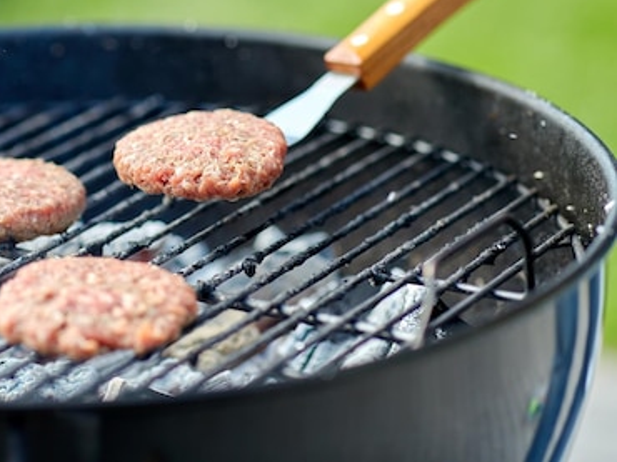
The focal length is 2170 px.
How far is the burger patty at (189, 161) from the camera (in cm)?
127.1
